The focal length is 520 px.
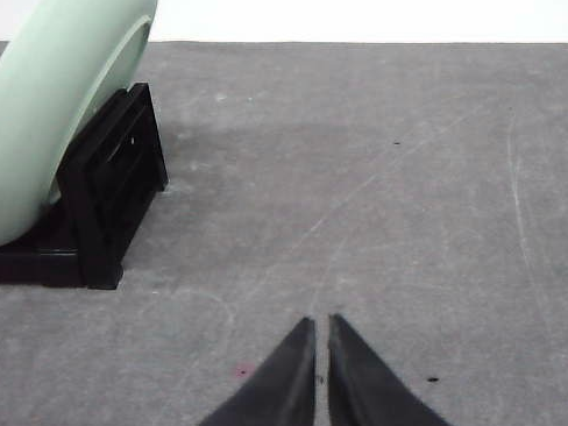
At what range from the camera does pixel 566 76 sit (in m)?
0.558

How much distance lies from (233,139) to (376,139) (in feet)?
0.406

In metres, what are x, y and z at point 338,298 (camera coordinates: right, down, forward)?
(0.030, 0.048, 0.291)

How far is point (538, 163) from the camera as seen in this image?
0.404 m

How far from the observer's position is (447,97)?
521mm

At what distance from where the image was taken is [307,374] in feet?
0.317

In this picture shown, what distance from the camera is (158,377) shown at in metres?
0.253

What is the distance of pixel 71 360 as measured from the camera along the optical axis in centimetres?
26.5

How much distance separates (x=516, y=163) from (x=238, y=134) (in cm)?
23.4

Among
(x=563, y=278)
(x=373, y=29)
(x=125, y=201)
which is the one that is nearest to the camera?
(x=563, y=278)

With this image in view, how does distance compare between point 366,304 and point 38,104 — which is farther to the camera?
point 366,304

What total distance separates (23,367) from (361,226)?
204 millimetres

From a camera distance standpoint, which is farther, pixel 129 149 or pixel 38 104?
pixel 129 149

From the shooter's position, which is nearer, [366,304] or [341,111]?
[366,304]

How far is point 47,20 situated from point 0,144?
0.053 metres

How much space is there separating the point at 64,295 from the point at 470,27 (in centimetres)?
58.1

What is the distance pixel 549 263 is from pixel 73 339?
0.269 metres

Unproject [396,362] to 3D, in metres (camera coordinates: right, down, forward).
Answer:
(0.054, 0.073, 0.253)

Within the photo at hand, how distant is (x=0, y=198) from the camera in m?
0.239

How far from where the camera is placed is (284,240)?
1.106ft

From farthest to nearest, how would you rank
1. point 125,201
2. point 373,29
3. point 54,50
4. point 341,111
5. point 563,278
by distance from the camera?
point 373,29
point 341,111
point 125,201
point 563,278
point 54,50

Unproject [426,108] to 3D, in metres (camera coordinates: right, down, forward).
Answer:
(0.138, -0.101, 0.500)

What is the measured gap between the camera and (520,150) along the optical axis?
424mm
